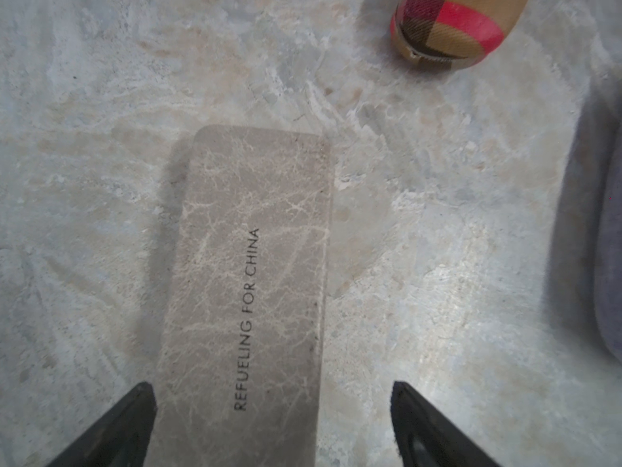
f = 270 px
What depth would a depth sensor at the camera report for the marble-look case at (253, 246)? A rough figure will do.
about 5 inches
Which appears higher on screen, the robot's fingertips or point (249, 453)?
the robot's fingertips
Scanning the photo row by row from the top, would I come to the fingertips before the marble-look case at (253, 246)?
nope
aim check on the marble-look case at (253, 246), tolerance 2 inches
yep
